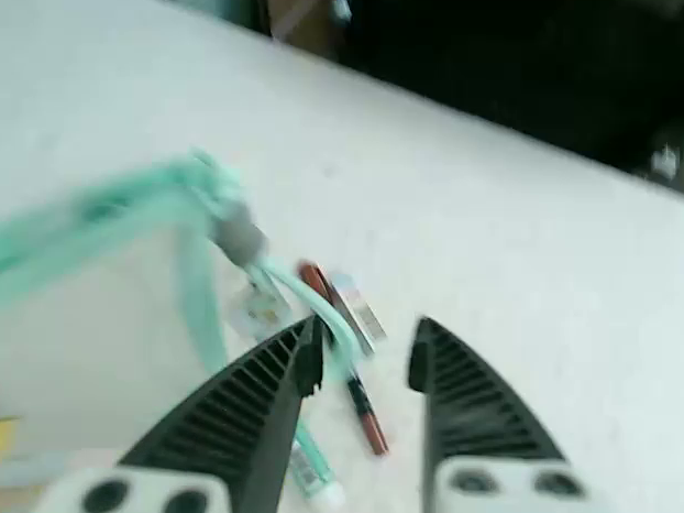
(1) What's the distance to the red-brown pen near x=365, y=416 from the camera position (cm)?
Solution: 31.1 centimeters.
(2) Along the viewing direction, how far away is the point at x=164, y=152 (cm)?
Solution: 43.3 centimeters.
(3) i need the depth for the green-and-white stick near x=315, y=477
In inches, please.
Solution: 11.3 inches.
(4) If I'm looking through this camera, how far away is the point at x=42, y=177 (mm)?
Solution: 406 millimeters.
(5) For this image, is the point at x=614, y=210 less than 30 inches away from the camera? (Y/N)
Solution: Y.
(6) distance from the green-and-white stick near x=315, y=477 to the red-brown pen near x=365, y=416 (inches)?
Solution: 1.8 inches.
